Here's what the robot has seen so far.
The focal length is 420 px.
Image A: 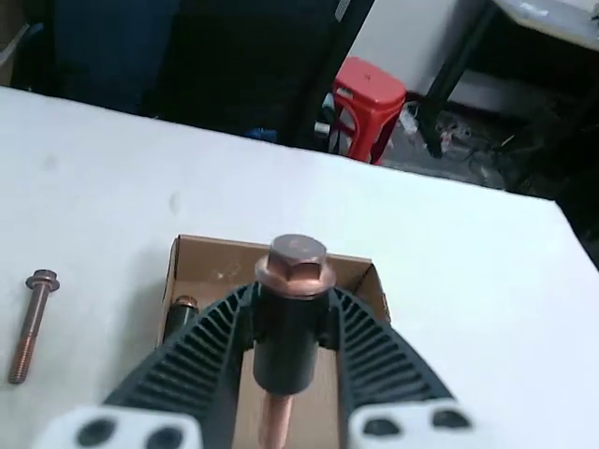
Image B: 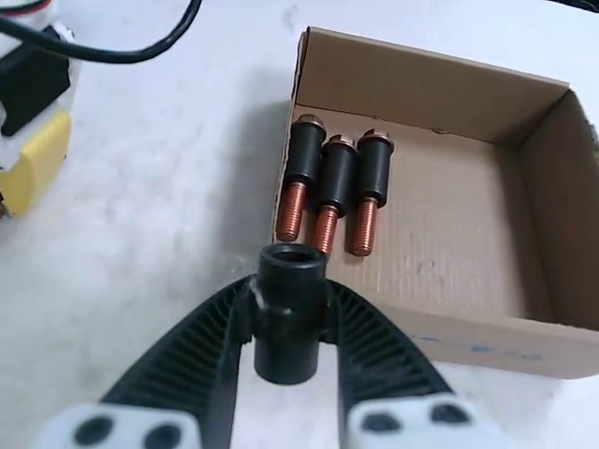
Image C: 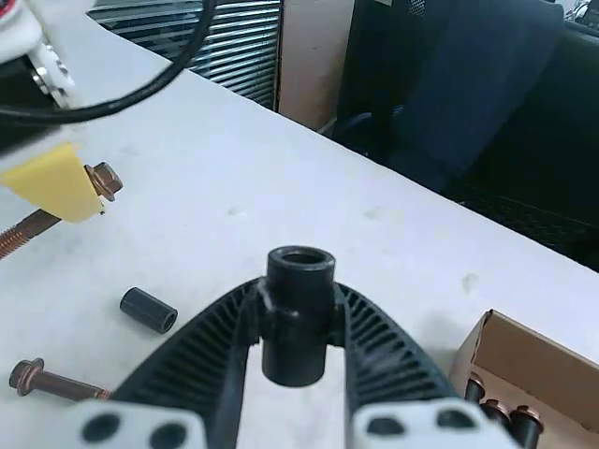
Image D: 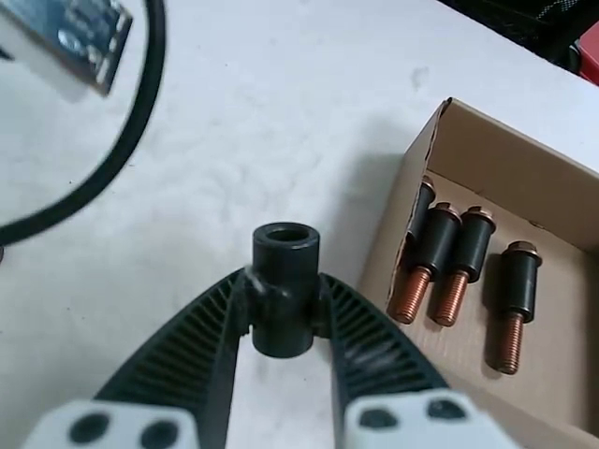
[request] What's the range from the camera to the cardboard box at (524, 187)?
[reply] I'd estimate 241 mm.
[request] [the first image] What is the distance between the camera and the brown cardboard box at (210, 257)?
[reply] I'd estimate 299 mm.
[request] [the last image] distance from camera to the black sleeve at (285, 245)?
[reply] The camera is 123 mm from the black sleeve at (285, 245).
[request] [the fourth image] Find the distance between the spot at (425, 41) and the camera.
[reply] About 335 mm.
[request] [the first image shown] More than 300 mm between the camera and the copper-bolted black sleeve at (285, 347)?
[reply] nope
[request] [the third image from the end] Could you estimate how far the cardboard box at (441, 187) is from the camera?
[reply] 233 mm, roughly.
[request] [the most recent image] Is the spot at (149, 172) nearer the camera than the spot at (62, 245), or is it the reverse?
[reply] The spot at (62, 245), I think.
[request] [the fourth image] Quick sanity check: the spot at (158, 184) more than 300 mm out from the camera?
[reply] nope
